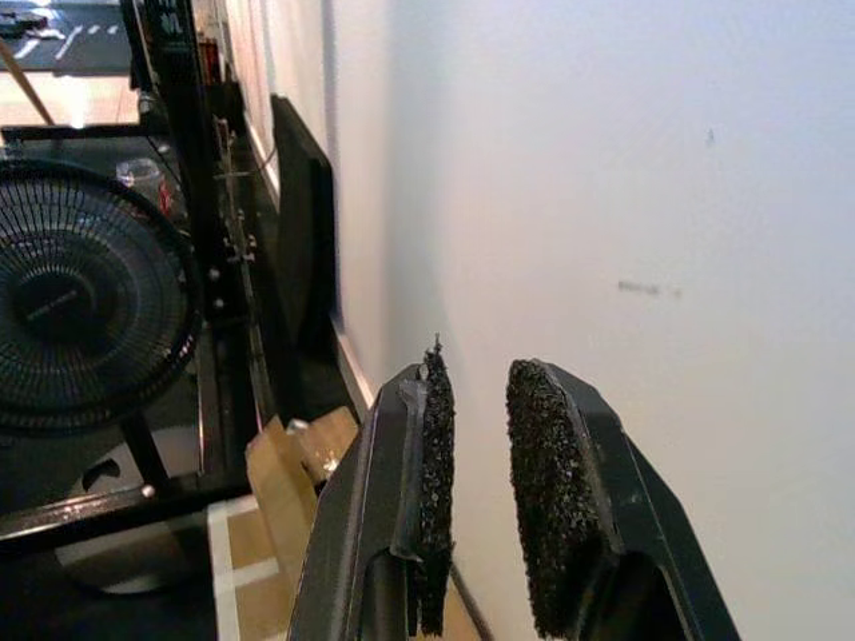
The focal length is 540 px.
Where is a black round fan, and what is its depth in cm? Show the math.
Pixel: (99, 281)
Opposite edges: (100, 176), (100, 425)
Size in pixels = 425 − 176 = 249 px
Actual size ≈ 31.2 cm
Depth = focal length × actual size / size in pixels = 540 × 31.2 / 249 = 67.7 cm
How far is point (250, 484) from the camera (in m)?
0.839
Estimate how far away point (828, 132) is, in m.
0.220
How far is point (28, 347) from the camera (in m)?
0.650
